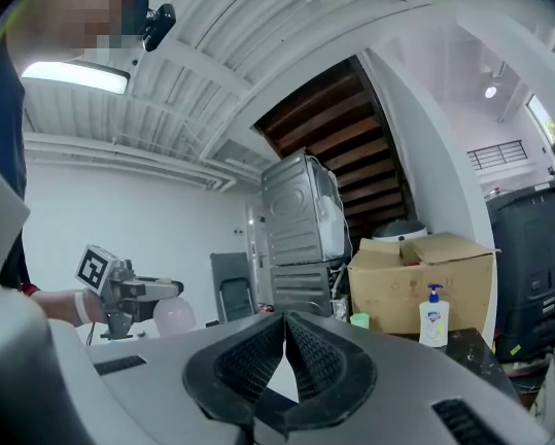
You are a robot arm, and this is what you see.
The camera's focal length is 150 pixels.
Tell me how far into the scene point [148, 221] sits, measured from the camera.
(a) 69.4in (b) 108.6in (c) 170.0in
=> a
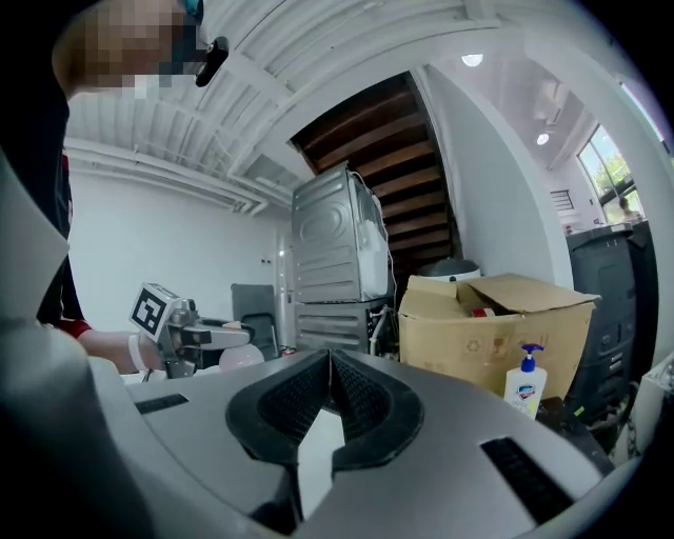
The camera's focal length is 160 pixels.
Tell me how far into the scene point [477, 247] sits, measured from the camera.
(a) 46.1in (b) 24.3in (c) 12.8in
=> a
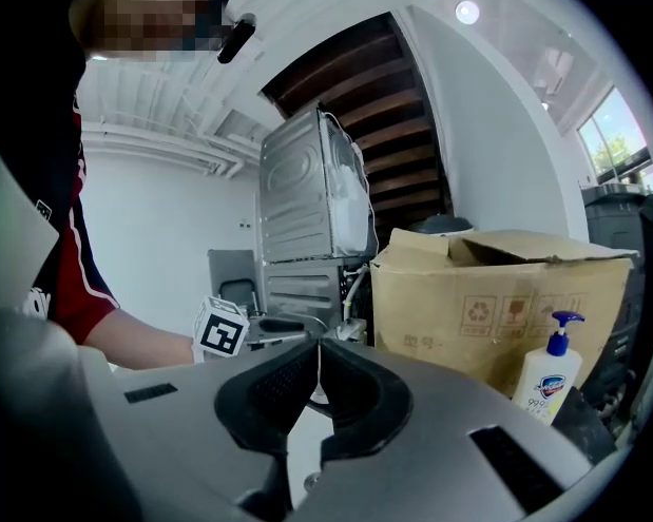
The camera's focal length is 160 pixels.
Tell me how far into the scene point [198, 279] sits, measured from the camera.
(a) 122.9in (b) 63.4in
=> b
